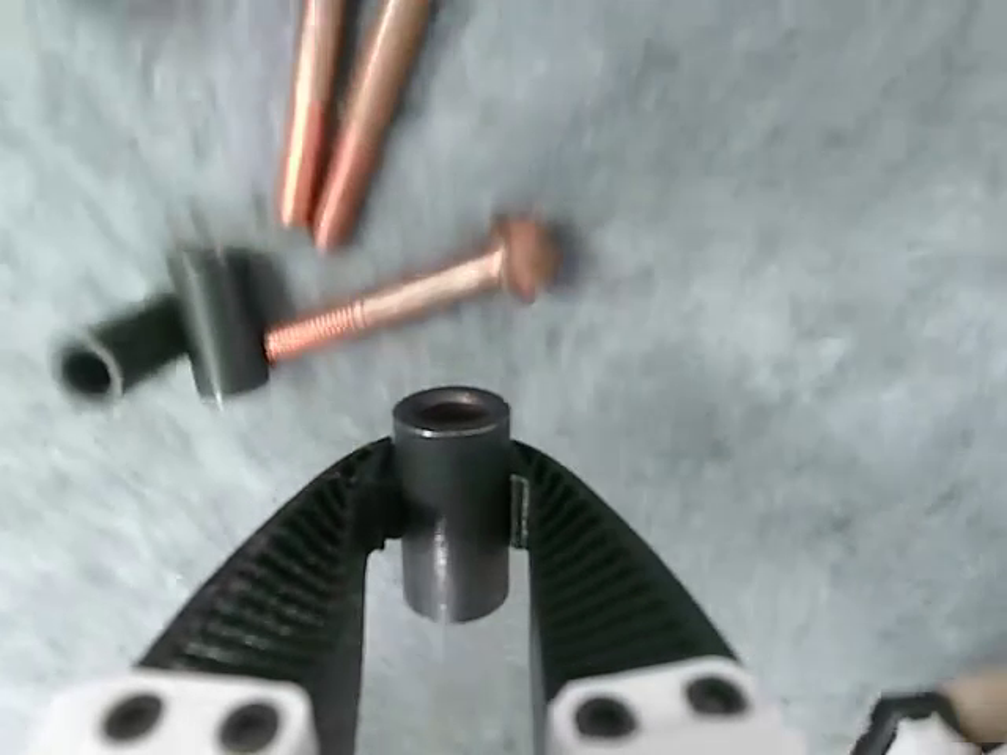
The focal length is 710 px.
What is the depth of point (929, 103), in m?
0.14
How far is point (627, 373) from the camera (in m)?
0.17
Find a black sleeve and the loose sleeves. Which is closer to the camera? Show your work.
Black sleeve: at (453, 505), depth: about 12.2 cm
Loose sleeves: at (214, 324), depth: about 15.9 cm
Depths: 12.2 < 15.9
Closer to the camera: black sleeve
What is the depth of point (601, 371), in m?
0.17
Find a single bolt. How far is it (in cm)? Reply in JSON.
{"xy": [408, 294], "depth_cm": 15.7}
